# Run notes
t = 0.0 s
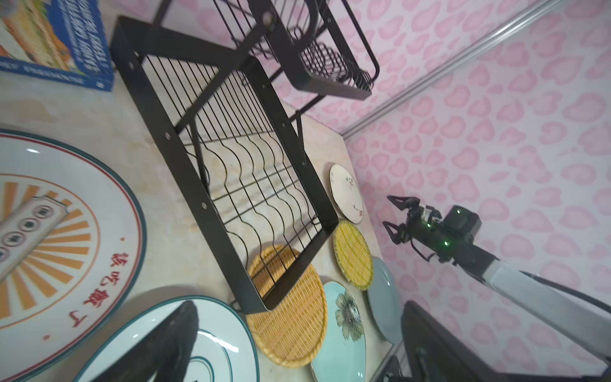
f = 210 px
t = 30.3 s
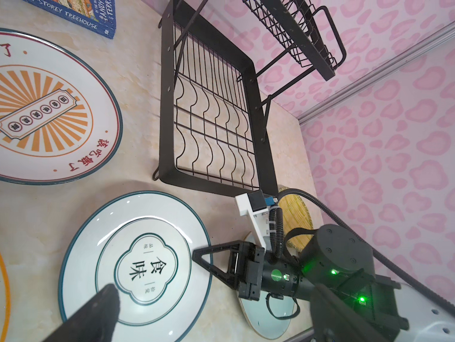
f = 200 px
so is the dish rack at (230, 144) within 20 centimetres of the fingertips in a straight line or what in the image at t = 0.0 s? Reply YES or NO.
NO
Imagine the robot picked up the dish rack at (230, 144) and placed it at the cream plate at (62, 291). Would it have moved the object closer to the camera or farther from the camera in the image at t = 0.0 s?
closer
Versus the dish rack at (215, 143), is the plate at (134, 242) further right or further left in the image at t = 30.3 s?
left
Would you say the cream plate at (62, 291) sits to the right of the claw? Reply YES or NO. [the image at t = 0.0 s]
NO
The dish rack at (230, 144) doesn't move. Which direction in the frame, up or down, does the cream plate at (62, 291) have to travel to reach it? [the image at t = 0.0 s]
up
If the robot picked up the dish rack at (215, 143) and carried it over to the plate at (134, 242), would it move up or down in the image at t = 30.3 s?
down
